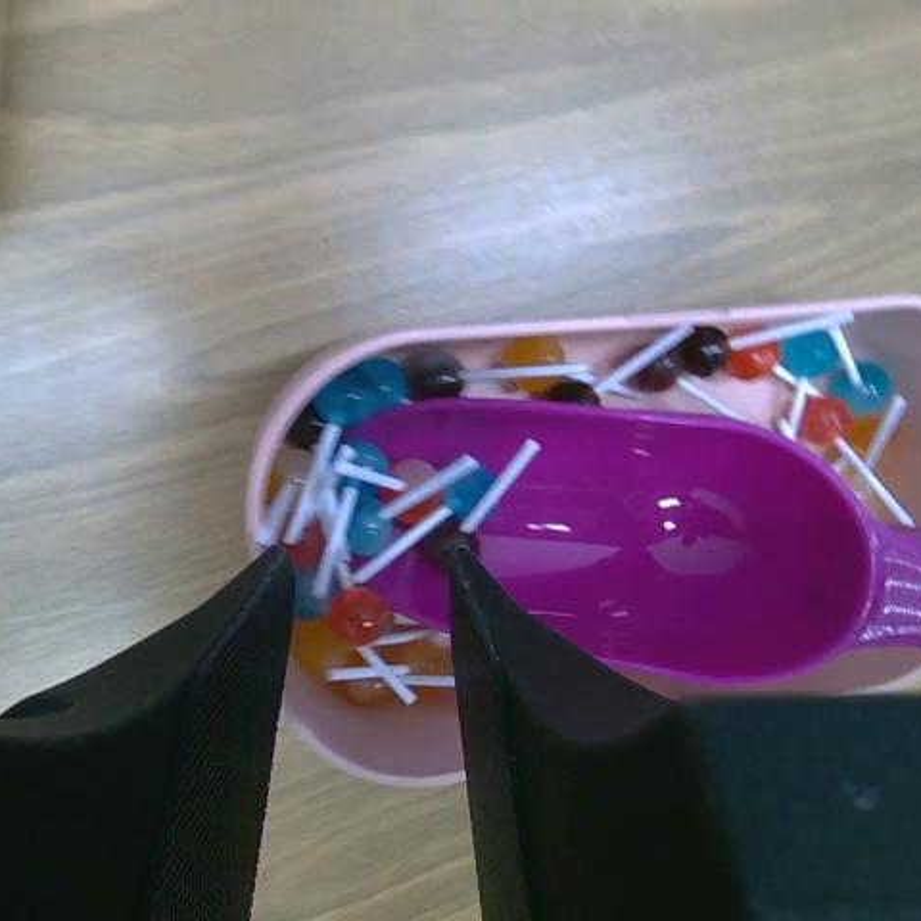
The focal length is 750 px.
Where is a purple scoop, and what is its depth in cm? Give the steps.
Location: (693, 547)
Opposite edges: (666, 672), (690, 416)
Size in the image = sqrt((690 - 666)^2 + (672 - 416)^2) = 257 px
Actual size ≈ 5.6 cm
Depth = focal length * actual size / size in the image = 750 * 5.6 / 257 = 16.3 cm
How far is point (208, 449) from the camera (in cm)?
18.8
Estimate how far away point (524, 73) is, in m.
0.188
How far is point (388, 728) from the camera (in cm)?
20.0
